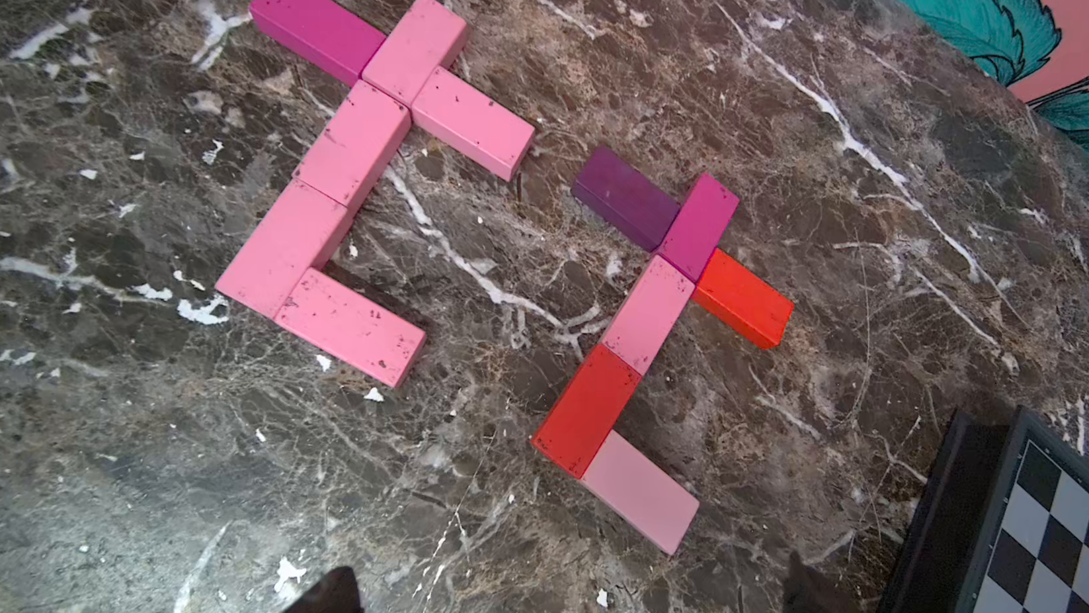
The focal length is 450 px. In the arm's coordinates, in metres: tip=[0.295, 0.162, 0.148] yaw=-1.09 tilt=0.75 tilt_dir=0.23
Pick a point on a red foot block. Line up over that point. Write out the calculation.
Red foot block: pixel (571, 433)
Spot straight below the gripper: (507, 511)
Offset right in the image ≈ 0.029 m
Offset up in the image ≈ 0.037 m
Image right, in the arm's axes = (cos(yaw), sin(yaw)) = (cos(-1.09), sin(-1.09)) = (0.462, -0.887)
Image up, in the arm's axes = (-sin(yaw), cos(yaw)) = (0.887, 0.462)
Move = offset right * image right + offset up * image up = 0.029 * (0.462, -0.887) + 0.037 * (0.887, 0.462) = (0.046, -0.009) m
Goal = tip + move = (0.295, 0.162) + (0.046, -0.009) = (0.341, 0.153) m
Length of the move = sqrt(0.046^2 + (-0.009)^2) = 0.047 m
Lined up before the move (within 0.02 m)? 0.047 >= 0.02, so no
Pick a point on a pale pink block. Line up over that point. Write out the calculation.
Pale pink block: pixel (633, 486)
Spot straight below the gripper: (507, 511)
Offset right in the image ≈ 0.063 m
Offset up in the image ≈ 0.012 m
Image right, in the arm's axes = (cos(yaw), sin(yaw)) = (cos(-1.09), sin(-1.09)) = (0.462, -0.887)
Image up, in the arm's axes = (-sin(yaw), cos(yaw)) = (0.887, 0.462)
Move = offset right * image right + offset up * image up = 0.063 * (0.462, -0.887) + 0.012 * (0.887, 0.462) = (0.040, -0.050) m
Goal = tip + move = (0.295, 0.162) + (0.040, -0.050) = (0.335, 0.112) m
Length of the move = sqrt(0.040^2 + (-0.050)^2) = 0.064 m
Lined up before the move (within 0.02 m)? 0.064 >= 0.02, so no
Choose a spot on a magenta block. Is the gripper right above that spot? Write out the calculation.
Magenta block: pixel (298, 17)
Spot straight below the gripper: (507, 511)
Offset right in the image ≈ -0.120 m
Offset up in the image ≈ 0.227 m
Image right, in the arm's axes = (cos(yaw), sin(yaw)) = (cos(-1.09), sin(-1.09)) = (0.462, -0.887)
Image up, in the arm's axes = (-sin(yaw), cos(yaw)) = (0.887, 0.462)
Move = offset right * image right + offset up * image up = -0.120 * (0.462, -0.887) + 0.227 * (0.887, 0.462) = (0.146, 0.211) m
Goal = tip + move = (0.295, 0.162) + (0.146, 0.211) = (0.441, 0.373) m
Length of the move = sqrt(0.146^2 + 0.211^2) = 0.257 m
Lined up (within 0.02 m)? 0.257 >= 0.02, so no
